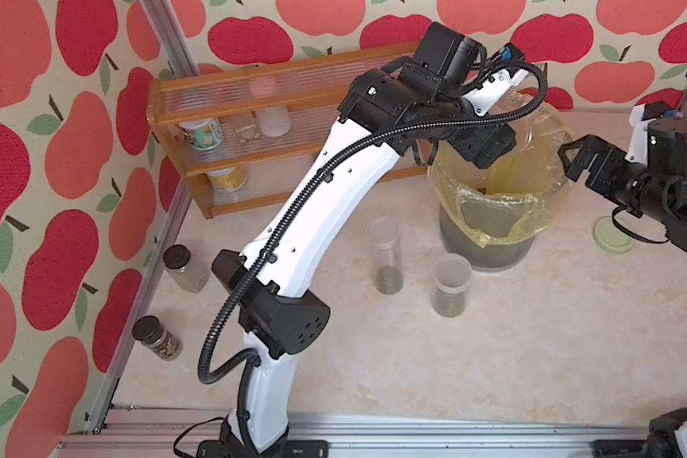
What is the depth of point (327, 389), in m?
0.832
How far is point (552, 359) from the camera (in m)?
0.858
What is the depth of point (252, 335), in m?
0.556
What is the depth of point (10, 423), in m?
0.681
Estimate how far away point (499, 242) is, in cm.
81.7
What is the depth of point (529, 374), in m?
0.841
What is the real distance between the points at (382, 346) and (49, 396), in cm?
49.2
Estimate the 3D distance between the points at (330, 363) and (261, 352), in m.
0.332
